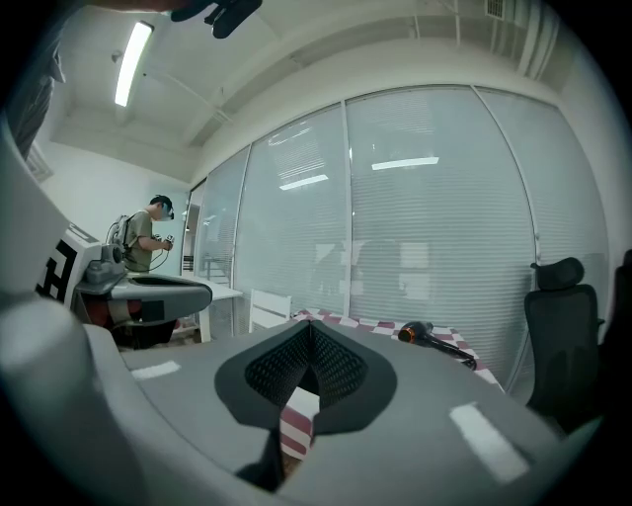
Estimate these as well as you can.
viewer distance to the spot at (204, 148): 2323 mm.
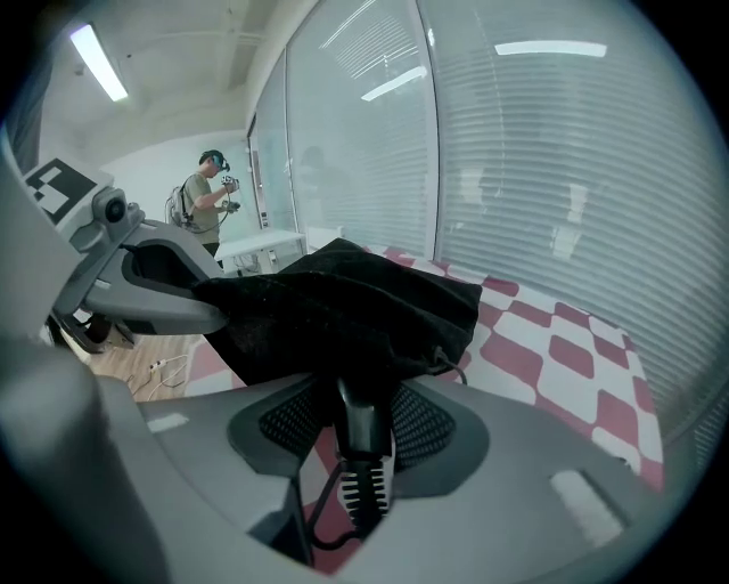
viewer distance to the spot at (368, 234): 689 mm.
